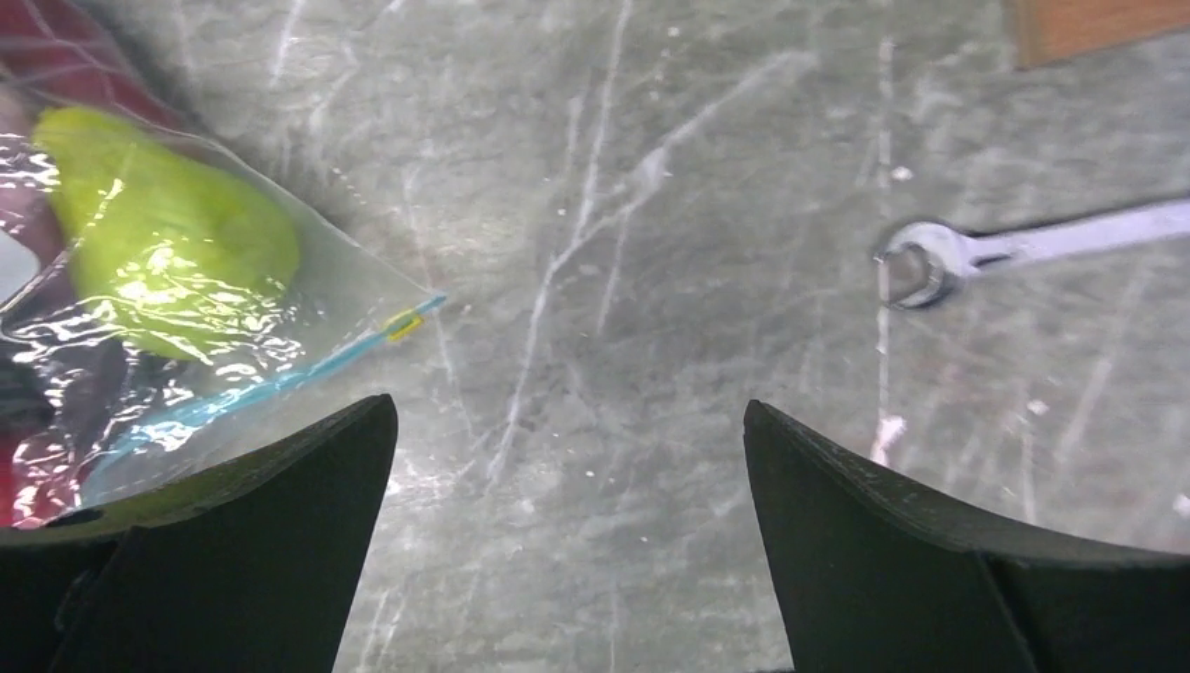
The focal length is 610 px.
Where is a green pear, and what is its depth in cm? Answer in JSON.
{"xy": [180, 237], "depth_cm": 19.7}
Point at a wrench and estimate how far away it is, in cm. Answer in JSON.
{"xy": [960, 255], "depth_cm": 29.2}
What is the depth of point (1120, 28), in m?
0.275
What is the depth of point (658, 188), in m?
0.281
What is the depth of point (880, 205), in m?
0.290
